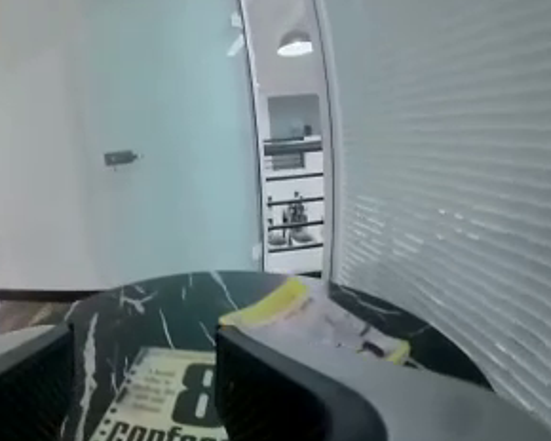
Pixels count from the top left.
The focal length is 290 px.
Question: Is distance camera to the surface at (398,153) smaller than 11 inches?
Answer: No

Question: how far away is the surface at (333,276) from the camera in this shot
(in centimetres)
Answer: 95.0 centimetres

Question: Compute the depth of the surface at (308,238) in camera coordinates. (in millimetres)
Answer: 2444 millimetres

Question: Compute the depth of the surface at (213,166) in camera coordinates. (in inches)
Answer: 66.7 inches

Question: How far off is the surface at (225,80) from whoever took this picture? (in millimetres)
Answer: 1599 millimetres

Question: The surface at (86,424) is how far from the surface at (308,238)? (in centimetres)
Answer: 221.9 centimetres

